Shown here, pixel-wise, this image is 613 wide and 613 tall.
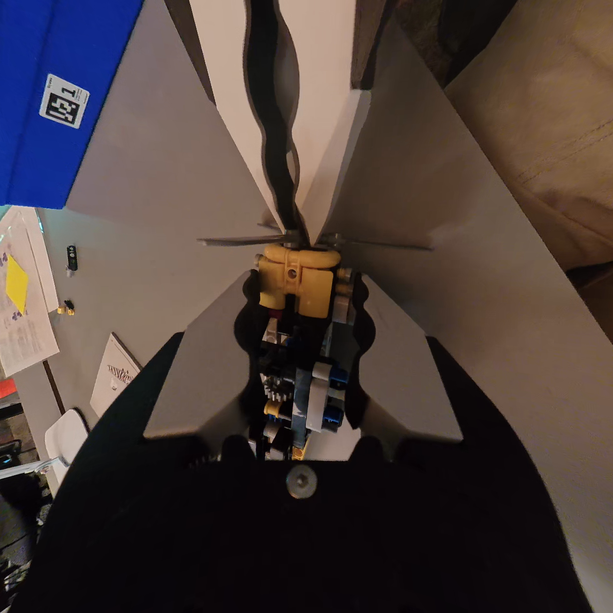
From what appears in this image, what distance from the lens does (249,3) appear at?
0.08 metres

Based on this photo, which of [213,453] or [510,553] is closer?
[510,553]

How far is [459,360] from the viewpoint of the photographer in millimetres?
143

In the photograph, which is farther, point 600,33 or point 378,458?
point 600,33

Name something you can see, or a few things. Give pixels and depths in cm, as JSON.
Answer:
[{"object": "booklet", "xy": [113, 374], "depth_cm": 31.2}, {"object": "grey table", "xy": [149, 232], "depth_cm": 25.5}, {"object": "blue box", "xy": [39, 149], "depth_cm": 26.1}]

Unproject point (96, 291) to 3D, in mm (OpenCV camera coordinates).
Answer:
(-256, -18, 314)

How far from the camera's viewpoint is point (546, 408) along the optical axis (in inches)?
5.02

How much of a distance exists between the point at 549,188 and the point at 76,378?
55.0 centimetres

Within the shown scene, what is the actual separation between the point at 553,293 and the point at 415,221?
7.3 centimetres

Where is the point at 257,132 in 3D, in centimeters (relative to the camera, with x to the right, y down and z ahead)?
(-2.0, -7.0, 10.3)

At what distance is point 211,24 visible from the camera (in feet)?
0.29

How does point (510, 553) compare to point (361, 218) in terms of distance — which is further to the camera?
point (361, 218)

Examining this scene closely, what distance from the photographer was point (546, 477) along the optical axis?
0.13m

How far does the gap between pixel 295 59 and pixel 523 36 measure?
0.18 metres

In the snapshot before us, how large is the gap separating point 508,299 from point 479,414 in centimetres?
9.1

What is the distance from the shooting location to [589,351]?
0.387ft

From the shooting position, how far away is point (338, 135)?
9.1 centimetres

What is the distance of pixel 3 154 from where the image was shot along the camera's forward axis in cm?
24.6
